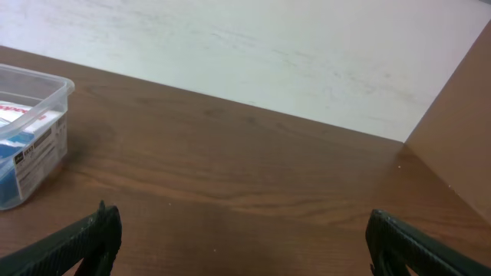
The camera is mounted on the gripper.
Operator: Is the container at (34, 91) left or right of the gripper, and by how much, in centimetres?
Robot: left 25.9
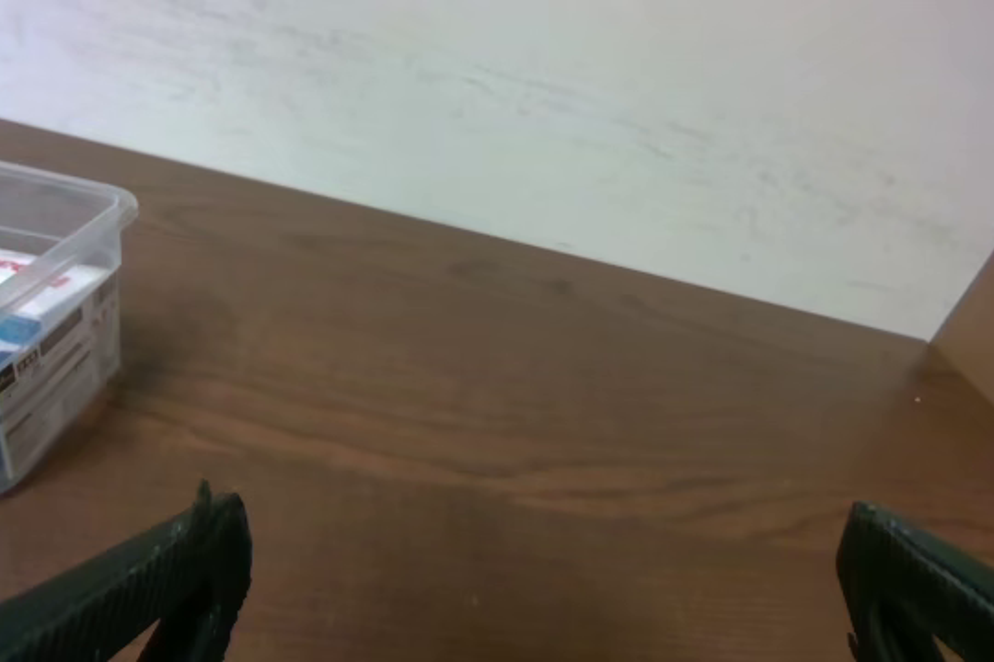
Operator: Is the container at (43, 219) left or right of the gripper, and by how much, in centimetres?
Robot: left 25.8
